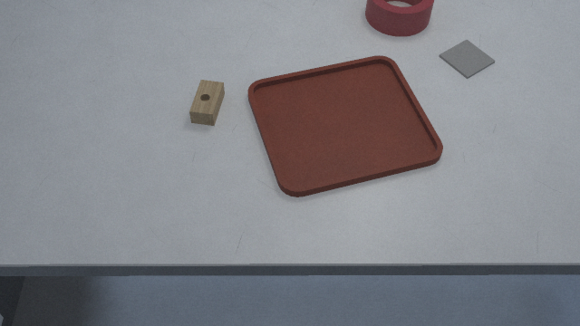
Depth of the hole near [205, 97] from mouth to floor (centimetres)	1.2
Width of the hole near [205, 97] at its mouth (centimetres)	1.4
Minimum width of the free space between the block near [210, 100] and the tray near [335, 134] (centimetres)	3.6
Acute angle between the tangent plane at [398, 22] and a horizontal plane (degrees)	90
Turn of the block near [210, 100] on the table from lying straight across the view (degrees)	80
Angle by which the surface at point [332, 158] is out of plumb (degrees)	90
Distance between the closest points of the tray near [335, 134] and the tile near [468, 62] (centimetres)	7.9
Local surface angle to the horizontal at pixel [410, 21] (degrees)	90
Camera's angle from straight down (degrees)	37
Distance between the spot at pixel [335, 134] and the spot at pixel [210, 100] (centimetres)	18.7
